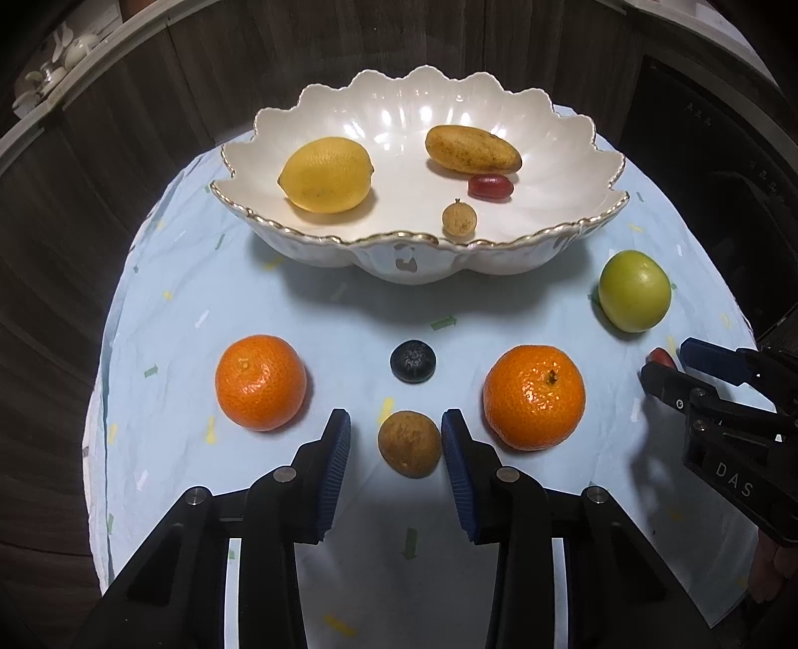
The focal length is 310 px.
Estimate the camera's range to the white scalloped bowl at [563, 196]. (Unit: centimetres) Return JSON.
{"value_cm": 18.4}
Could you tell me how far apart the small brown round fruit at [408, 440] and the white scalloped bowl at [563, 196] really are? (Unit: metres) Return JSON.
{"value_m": 0.199}
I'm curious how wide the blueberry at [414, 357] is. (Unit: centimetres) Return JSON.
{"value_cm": 2.2}
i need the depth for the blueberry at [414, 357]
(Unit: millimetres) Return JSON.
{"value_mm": 145}
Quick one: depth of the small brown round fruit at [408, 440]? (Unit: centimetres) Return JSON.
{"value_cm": 11.5}
